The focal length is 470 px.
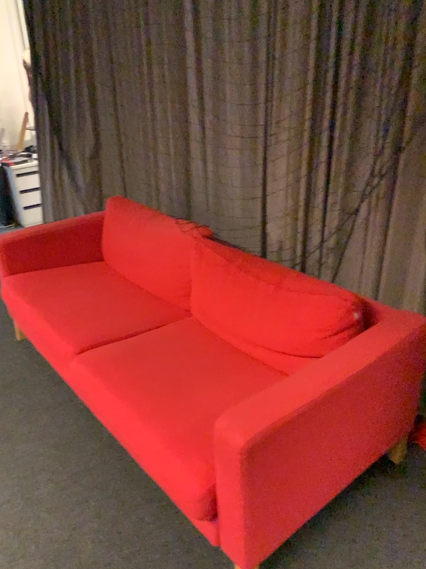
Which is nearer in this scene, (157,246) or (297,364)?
(297,364)

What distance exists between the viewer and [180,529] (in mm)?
1629

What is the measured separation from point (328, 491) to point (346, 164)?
3.92 ft

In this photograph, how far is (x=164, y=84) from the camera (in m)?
2.73

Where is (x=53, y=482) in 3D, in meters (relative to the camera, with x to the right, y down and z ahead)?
(-0.61, 0.79, 1.82)

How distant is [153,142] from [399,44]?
171cm

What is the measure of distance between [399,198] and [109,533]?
5.16 ft

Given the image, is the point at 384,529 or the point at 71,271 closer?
the point at 384,529

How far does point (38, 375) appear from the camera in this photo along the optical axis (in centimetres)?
245

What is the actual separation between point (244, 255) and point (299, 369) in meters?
0.74

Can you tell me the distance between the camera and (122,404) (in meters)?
1.61

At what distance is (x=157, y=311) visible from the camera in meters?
2.29

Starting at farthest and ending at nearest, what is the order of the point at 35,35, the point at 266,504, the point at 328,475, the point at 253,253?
the point at 35,35, the point at 253,253, the point at 328,475, the point at 266,504

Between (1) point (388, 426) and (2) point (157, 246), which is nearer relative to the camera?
(1) point (388, 426)

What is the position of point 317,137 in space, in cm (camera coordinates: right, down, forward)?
(43, -57, 192)

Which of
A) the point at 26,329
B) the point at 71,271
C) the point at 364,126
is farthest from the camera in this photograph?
the point at 71,271

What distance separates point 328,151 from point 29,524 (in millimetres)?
1788

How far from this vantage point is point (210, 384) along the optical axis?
170 cm

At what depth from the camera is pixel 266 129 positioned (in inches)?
84.8

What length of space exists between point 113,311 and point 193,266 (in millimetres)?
459

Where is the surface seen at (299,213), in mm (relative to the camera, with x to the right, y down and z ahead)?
(384, -284, 2068)

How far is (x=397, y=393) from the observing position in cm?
165

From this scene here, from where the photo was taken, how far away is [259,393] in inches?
51.7
